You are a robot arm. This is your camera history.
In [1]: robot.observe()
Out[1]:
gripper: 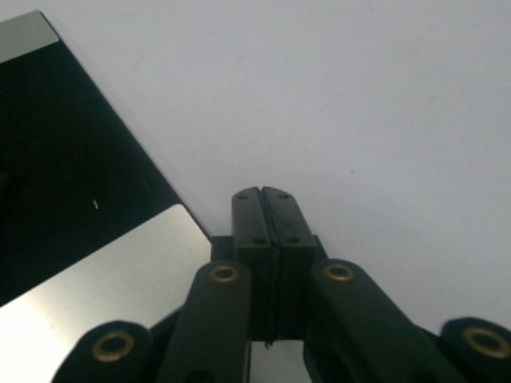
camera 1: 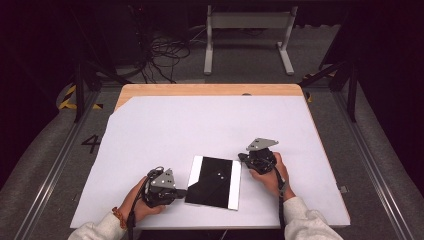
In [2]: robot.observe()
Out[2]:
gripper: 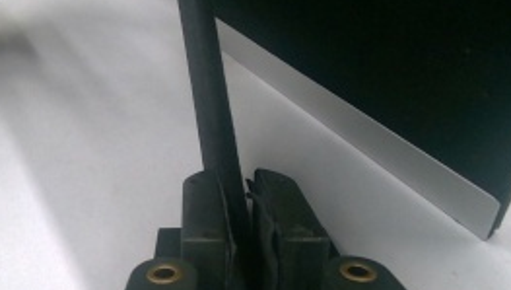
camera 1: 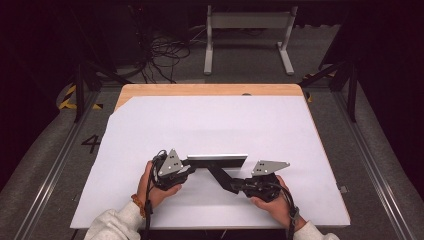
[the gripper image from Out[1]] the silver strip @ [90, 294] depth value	0.10 metres
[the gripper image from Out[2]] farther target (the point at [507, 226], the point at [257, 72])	The point at [257, 72]
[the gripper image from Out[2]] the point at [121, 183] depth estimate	0.17 metres
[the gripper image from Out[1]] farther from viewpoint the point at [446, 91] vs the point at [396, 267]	The point at [446, 91]
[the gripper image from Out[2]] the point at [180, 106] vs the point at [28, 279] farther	The point at [180, 106]
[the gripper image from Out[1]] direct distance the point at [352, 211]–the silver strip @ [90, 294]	0.09 metres
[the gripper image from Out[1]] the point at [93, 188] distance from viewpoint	0.12 metres
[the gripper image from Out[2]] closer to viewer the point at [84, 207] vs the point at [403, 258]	The point at [403, 258]
